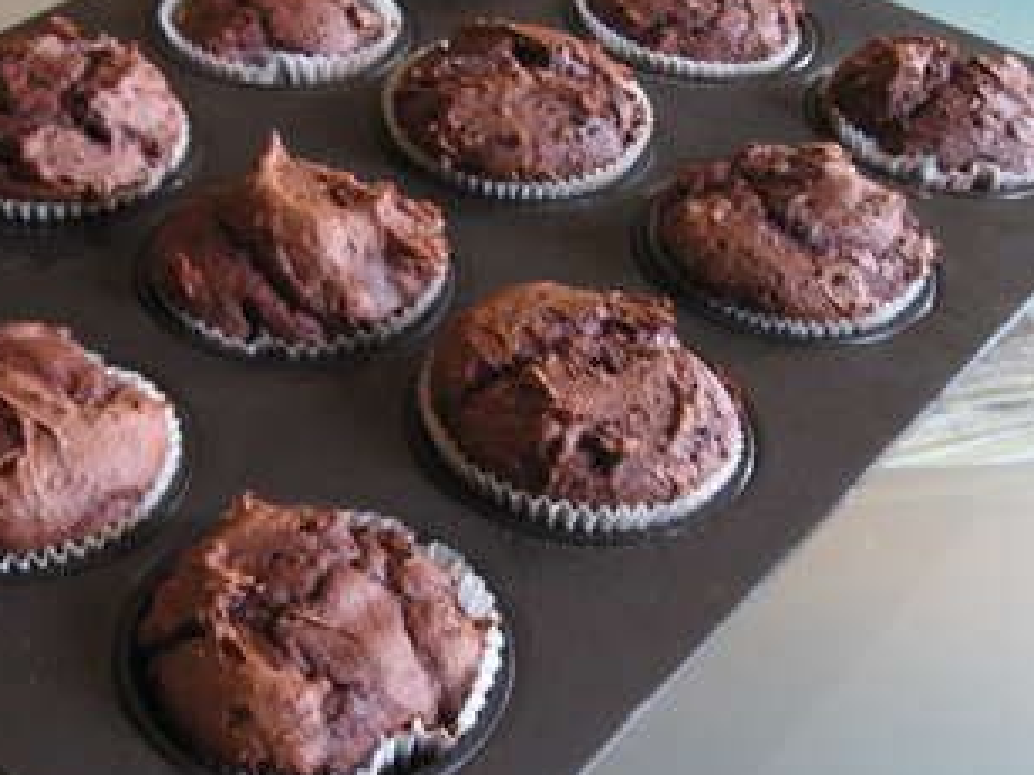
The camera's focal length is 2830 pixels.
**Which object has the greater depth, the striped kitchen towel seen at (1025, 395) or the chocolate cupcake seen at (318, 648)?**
The striped kitchen towel.

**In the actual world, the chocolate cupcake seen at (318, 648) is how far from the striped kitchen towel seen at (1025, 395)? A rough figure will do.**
Around 0.24 m.

